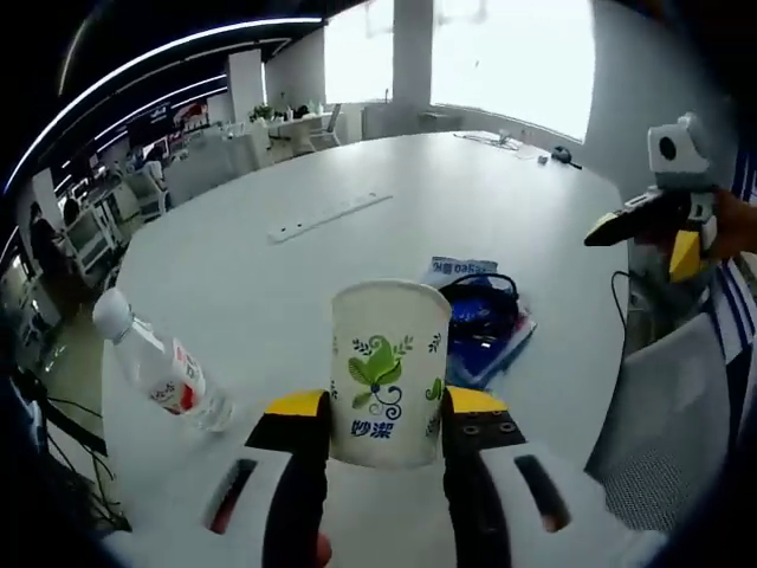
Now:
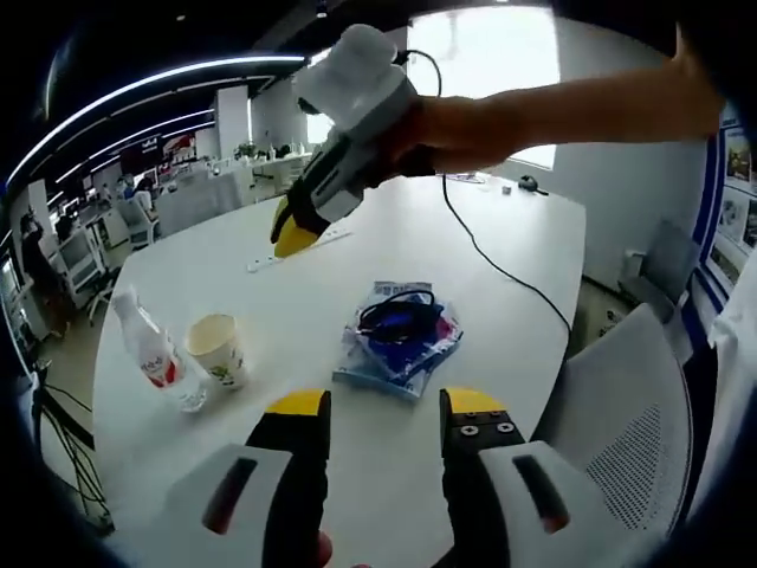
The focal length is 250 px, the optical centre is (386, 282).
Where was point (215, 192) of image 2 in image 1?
[230, 156]
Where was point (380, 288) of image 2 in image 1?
[439, 264]
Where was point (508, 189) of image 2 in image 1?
[544, 160]
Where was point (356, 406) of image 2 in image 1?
hidden
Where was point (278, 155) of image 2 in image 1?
[296, 116]
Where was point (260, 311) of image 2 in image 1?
[294, 292]
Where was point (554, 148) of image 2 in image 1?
[587, 121]
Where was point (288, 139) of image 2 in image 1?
[305, 99]
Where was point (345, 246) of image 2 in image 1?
[387, 212]
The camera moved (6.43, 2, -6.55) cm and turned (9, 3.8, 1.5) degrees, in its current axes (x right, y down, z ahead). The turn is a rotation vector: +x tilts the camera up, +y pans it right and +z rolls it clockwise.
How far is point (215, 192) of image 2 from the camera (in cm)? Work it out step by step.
In image 1: (230, 156)
Lens distortion: too large to triangulate
Depth by eye ~ 91.9 cm
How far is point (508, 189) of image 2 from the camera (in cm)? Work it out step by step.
In image 1: (544, 160)
Lens distortion: too large to triangulate
Depth by eye ~ 125.7 cm
